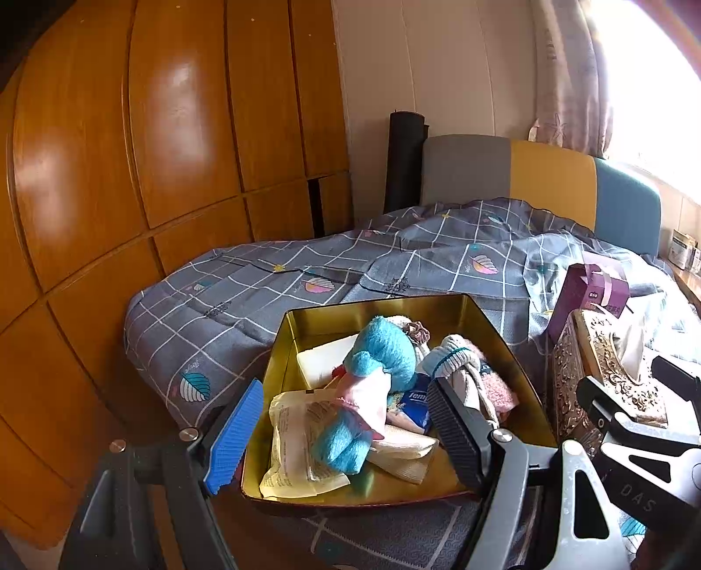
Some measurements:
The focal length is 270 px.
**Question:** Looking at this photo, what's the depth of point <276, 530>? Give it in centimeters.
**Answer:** 19.1

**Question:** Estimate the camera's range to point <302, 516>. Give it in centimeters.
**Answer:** 18.9

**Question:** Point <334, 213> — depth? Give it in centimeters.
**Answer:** 135.3

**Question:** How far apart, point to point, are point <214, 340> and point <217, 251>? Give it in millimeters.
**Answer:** 516

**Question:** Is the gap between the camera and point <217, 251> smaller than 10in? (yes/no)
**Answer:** No

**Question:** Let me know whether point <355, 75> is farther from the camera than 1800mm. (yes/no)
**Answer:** No

